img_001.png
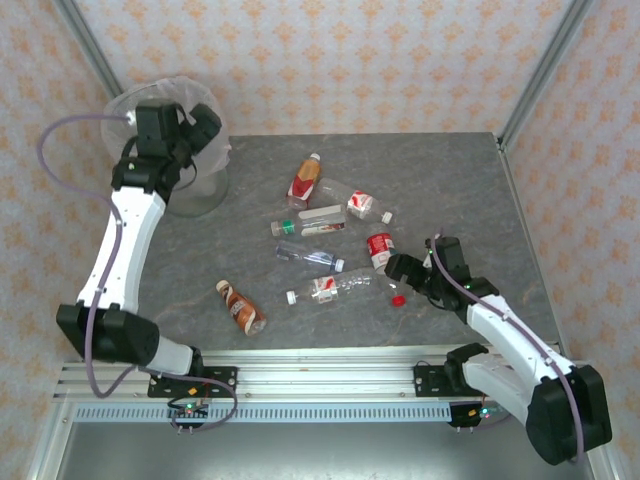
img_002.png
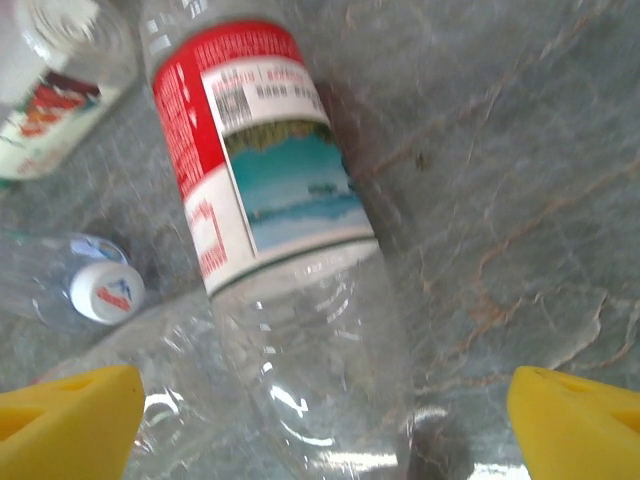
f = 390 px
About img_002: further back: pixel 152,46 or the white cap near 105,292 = The white cap near 105,292
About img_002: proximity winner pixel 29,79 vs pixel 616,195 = Pixel 616,195
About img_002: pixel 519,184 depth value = 5 inches
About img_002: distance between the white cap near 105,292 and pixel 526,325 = 8 inches
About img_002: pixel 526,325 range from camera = 5 inches
